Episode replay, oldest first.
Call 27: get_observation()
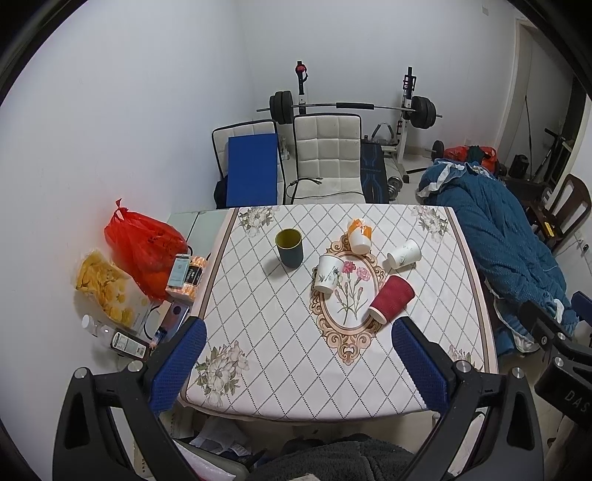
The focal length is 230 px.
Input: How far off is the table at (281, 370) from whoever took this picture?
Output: About 19.7 in.
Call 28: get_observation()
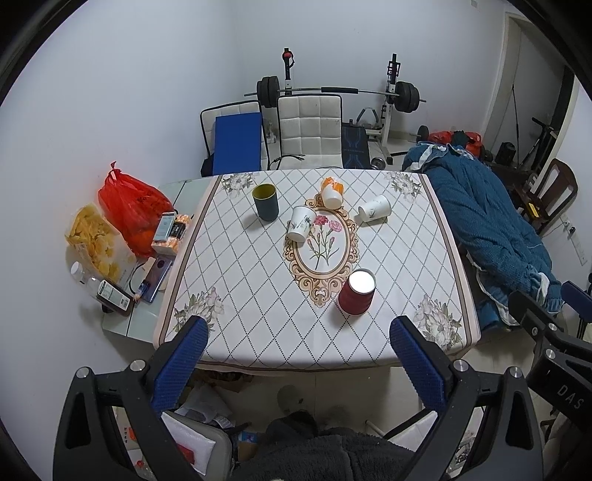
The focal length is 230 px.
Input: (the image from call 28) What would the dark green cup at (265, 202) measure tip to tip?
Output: About 4.7 in.
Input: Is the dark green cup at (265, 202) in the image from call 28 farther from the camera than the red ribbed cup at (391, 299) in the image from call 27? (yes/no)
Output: Yes.
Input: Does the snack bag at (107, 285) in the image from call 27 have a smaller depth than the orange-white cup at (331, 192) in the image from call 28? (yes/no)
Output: Yes.
